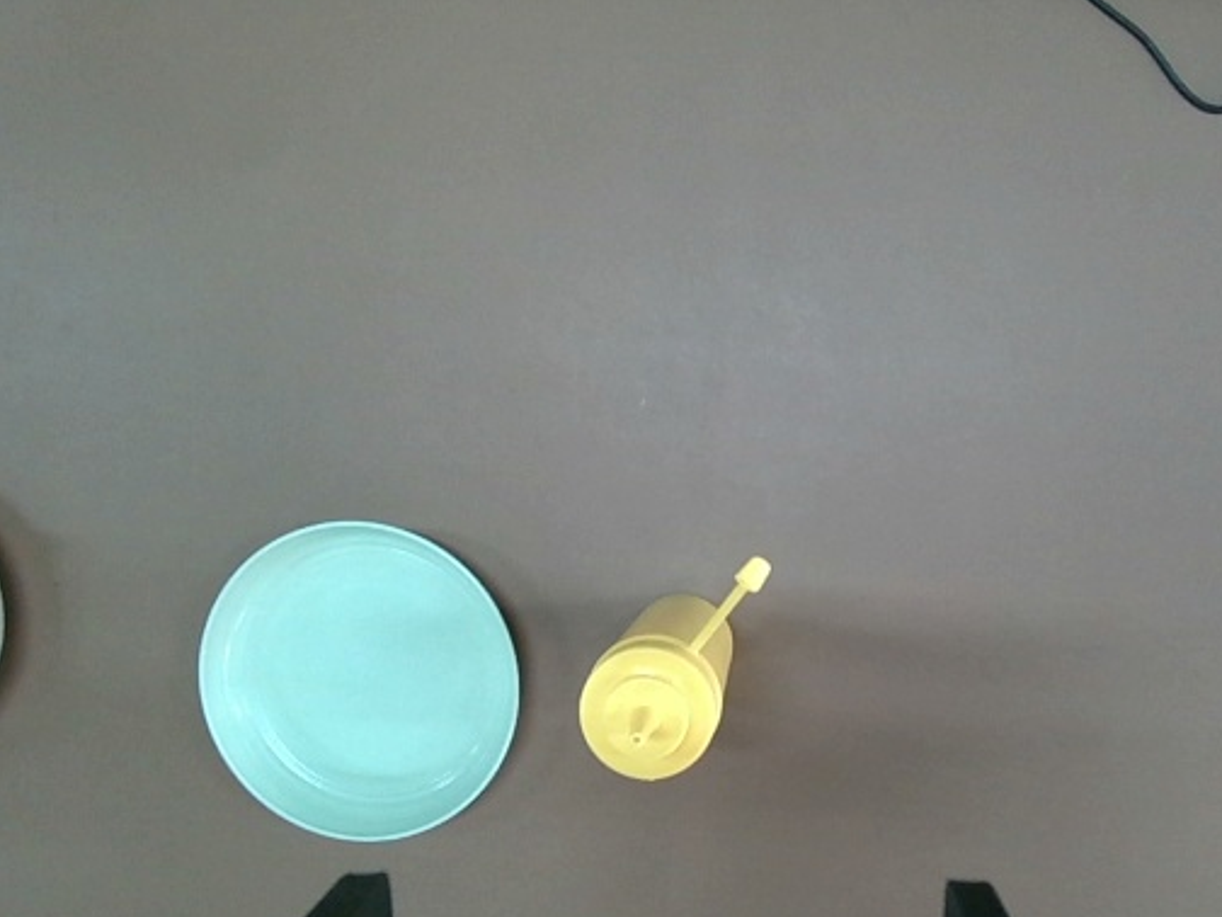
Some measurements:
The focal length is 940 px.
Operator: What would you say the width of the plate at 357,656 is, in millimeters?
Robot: 196 mm
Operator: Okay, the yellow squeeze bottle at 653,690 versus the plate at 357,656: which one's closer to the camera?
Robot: The yellow squeeze bottle
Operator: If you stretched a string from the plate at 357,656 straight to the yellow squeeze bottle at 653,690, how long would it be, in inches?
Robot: 10.4 in
